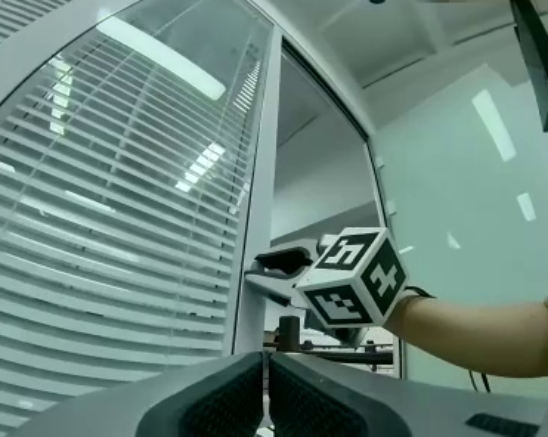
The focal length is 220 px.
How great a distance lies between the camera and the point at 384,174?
123.1 cm

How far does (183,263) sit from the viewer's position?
28.8 centimetres

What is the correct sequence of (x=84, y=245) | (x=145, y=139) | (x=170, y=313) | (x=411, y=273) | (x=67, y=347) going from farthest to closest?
(x=411, y=273) > (x=145, y=139) > (x=170, y=313) > (x=84, y=245) > (x=67, y=347)

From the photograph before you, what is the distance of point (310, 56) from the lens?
3.505ft

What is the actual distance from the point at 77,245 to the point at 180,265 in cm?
13.2

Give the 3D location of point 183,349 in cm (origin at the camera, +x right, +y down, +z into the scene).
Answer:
(-11.6, 16.7, 24.3)

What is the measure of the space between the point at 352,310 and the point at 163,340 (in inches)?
8.82

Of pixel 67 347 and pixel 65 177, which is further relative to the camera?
pixel 65 177

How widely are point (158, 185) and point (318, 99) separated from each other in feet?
9.403

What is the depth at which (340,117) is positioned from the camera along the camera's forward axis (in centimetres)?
132.2

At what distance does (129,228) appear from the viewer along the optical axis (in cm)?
25.3

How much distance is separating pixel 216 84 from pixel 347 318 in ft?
1.688

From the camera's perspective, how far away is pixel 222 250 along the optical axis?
33.5cm

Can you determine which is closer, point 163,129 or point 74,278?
point 74,278

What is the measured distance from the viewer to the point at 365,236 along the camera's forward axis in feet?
0.670

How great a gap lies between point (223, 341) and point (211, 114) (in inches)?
16.18

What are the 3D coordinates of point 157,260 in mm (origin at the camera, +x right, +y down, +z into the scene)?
(-152, 53, 265)

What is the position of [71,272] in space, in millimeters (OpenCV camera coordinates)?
(-222, 53, 187)

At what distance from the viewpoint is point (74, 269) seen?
0.625 feet

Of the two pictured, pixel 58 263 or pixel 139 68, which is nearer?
pixel 58 263

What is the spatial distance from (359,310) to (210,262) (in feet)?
0.719

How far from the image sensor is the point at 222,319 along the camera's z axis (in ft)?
0.960

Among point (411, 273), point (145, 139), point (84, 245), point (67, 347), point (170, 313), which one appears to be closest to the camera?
point (67, 347)
